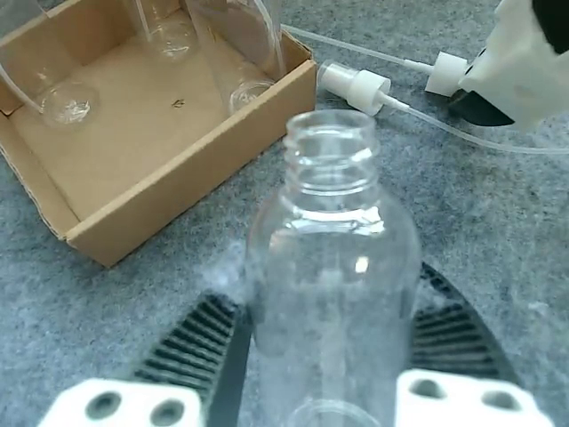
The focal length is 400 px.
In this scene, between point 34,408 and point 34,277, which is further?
point 34,277

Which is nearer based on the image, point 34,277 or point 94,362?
point 94,362

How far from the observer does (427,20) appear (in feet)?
0.903

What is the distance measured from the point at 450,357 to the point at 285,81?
160mm

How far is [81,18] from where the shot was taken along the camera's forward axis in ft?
0.852

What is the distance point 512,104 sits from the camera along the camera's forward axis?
7.30 inches

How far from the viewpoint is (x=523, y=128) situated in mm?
198

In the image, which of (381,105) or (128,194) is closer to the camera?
(128,194)

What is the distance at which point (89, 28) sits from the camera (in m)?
0.267

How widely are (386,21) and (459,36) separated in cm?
4.9

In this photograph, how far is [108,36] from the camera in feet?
0.917

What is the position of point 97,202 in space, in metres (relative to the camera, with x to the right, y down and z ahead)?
(-0.107, -0.006, 0.232)

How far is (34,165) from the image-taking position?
0.765 feet

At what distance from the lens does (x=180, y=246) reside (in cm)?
21.6

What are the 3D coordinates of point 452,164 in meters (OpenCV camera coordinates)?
(0.093, -0.027, 0.223)

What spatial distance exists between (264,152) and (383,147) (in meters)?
0.069
